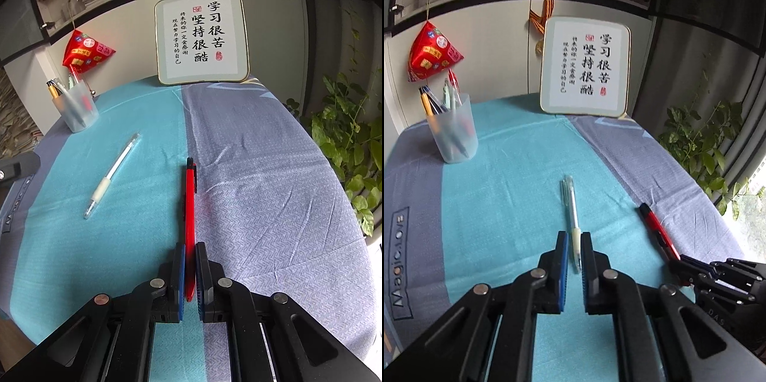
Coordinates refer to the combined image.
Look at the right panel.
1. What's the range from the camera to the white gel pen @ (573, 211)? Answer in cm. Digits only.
22.1
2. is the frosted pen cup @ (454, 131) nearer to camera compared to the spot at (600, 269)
No
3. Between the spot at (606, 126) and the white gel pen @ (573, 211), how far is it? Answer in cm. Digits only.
22.5
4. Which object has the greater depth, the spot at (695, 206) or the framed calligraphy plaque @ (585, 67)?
framed calligraphy plaque @ (585, 67)
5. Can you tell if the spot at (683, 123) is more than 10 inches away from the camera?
Yes
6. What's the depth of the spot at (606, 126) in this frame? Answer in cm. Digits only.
36.6
